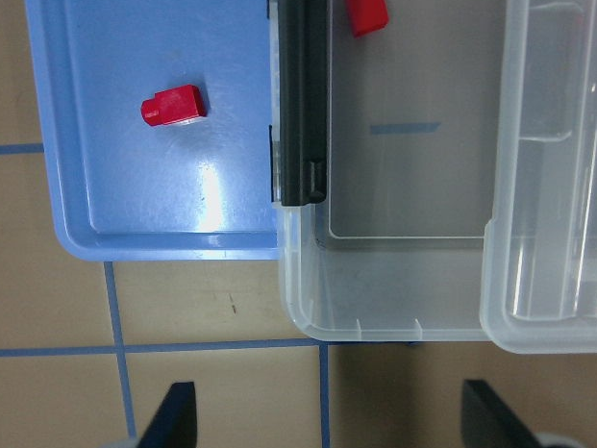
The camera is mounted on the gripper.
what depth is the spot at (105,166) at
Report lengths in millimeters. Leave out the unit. 474
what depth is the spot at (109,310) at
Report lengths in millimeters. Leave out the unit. 513
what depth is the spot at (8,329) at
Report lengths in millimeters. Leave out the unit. 521
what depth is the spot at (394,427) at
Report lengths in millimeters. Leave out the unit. 544
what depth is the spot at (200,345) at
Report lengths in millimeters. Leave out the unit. 522
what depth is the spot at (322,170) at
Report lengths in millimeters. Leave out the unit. 308
